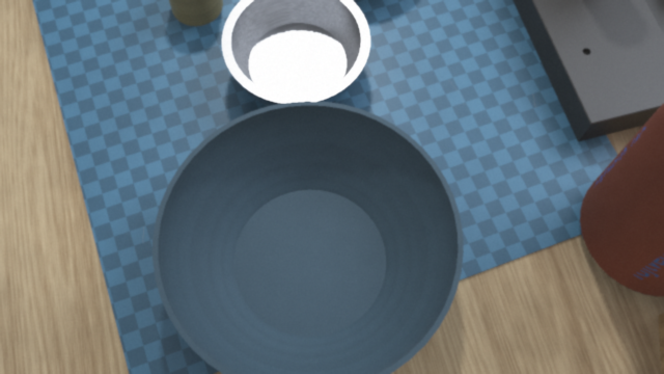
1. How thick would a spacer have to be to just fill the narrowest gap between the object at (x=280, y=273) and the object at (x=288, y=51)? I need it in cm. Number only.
0.9
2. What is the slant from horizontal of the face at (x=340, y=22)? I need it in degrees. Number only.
69
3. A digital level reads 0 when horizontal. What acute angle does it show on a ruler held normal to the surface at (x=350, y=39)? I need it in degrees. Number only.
22
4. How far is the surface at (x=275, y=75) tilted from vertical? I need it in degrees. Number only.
90
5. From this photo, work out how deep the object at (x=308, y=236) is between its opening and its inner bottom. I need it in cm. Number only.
3.8
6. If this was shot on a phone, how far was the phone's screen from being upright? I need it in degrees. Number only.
67
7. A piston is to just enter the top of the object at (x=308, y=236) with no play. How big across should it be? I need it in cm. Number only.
14.0
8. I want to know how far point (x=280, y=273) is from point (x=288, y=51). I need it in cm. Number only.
13.4
